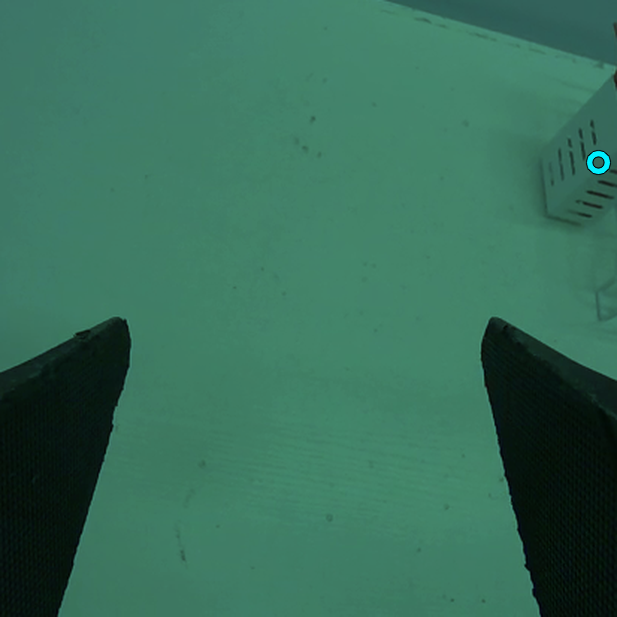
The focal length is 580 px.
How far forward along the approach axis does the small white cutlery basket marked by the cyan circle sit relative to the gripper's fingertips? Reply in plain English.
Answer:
Measured along the approach axis, the fingertips are short of the small white cutlery basket marked by the cyan circle by 0.313 meters.
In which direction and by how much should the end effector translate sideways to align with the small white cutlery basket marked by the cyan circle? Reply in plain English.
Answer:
The TCP must translate sideways to align with the small white cutlery basket marked by the cyan circle, by 0.239 meters right.
